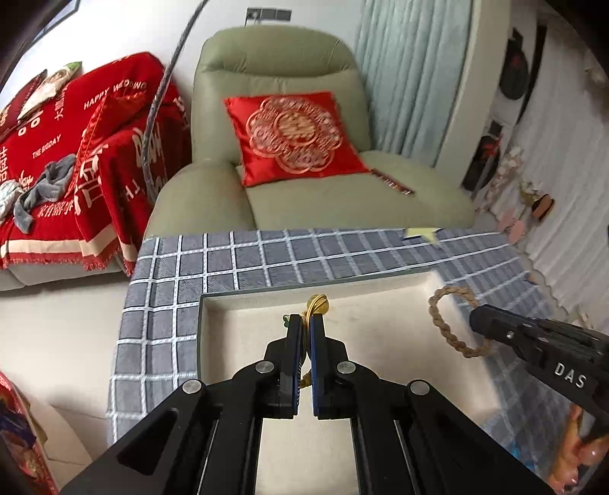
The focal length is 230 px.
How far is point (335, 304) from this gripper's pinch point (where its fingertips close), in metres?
0.14

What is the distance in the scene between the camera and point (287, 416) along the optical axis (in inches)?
2.40

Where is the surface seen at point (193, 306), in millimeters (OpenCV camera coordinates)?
(-130, 53, 245)

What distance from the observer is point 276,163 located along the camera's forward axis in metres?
0.63

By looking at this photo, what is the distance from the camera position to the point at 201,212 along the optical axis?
1.438ft

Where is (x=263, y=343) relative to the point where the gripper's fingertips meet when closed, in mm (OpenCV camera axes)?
(-44, 48, 91)

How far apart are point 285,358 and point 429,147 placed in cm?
104.9

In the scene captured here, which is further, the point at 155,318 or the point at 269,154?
the point at 269,154

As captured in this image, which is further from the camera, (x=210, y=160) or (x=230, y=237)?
(x=210, y=160)

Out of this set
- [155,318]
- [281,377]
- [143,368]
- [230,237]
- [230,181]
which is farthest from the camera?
[230,181]

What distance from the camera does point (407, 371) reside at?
21.4cm

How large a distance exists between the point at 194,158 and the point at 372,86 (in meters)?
0.95

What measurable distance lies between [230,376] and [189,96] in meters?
1.36

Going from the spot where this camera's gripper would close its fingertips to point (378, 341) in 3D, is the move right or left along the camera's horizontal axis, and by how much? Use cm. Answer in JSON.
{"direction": "right", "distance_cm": 7.8}

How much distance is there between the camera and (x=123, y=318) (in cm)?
20.9

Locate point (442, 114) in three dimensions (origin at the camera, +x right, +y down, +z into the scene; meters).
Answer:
(0.556, -0.598, 0.707)

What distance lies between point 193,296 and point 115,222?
50.3 cm

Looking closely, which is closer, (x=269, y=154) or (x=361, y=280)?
(x=361, y=280)

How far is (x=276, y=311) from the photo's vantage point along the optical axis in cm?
24.8

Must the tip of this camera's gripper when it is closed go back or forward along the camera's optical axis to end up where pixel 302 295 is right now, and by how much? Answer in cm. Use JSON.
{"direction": "forward", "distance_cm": 12.0}

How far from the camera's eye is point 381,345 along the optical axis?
9.19 inches

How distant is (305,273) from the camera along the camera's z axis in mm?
300

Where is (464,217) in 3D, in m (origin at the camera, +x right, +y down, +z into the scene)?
(0.497, -0.135, 0.614)

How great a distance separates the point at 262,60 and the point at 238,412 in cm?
103.2

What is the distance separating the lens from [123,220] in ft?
1.69

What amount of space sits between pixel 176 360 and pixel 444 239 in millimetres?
459

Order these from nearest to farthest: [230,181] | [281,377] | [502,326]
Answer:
[281,377], [502,326], [230,181]
